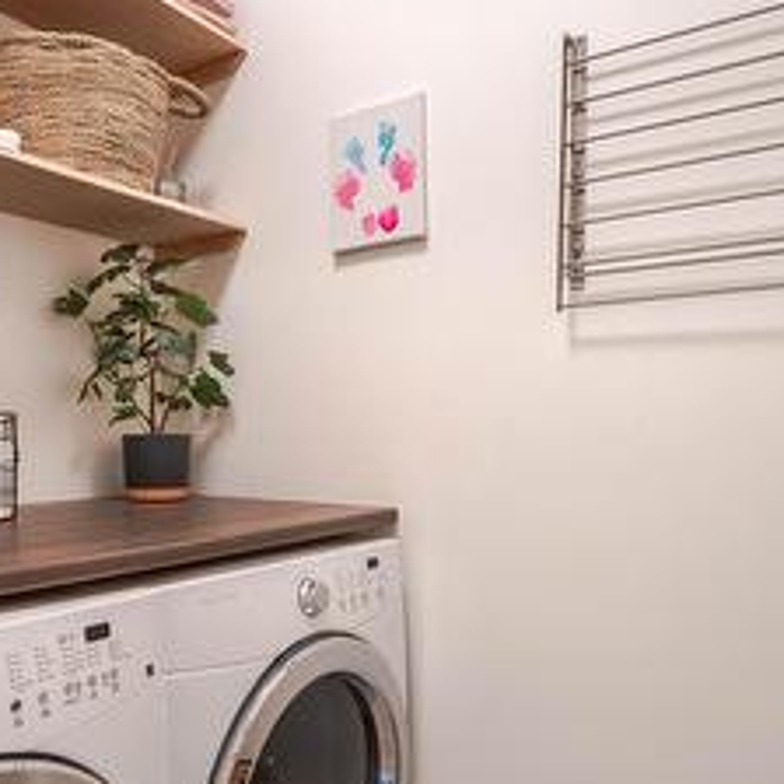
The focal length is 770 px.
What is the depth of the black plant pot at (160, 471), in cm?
164.5
